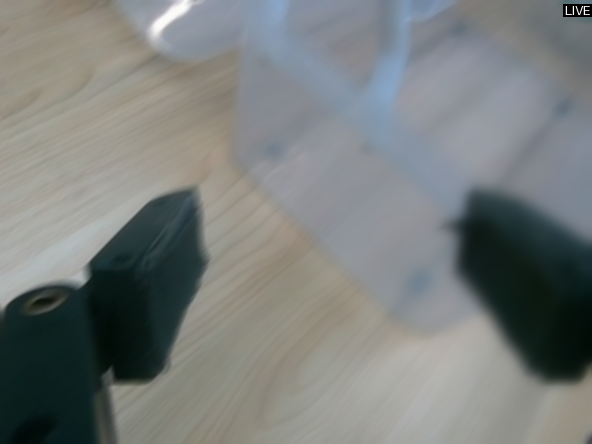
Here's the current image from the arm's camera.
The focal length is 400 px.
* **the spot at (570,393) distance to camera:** 218 mm
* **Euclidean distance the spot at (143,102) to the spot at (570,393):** 303 mm
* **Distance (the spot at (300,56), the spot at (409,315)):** 138 mm
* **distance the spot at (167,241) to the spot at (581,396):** 248 mm
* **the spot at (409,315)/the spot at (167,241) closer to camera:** The spot at (167,241)
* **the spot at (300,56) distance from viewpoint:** 153 mm
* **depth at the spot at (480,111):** 325 mm
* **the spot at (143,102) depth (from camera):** 254 mm
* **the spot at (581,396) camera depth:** 218 mm
